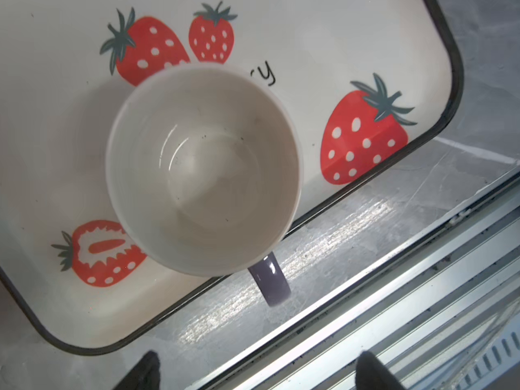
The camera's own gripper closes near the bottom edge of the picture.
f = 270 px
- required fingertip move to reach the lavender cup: left 3.8 centimeters, up 2.3 centimeters and forward 13.1 centimeters
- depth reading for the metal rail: 23.7 centimeters
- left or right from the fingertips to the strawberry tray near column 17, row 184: left
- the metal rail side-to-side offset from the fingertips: right 7.5 centimeters
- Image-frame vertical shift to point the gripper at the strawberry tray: up
